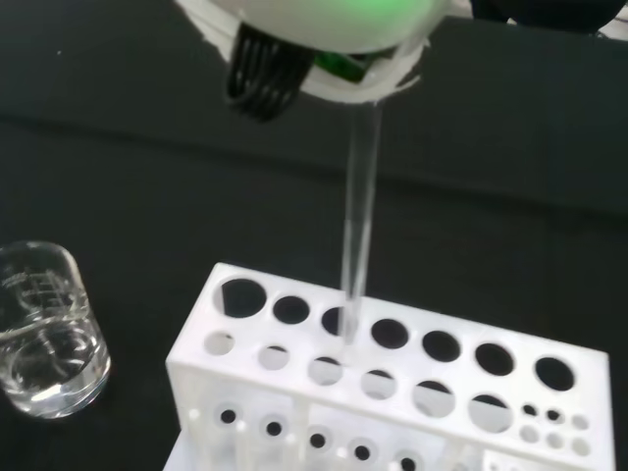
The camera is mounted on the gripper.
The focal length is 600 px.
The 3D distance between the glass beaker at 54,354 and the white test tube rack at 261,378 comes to 0.138 meters.
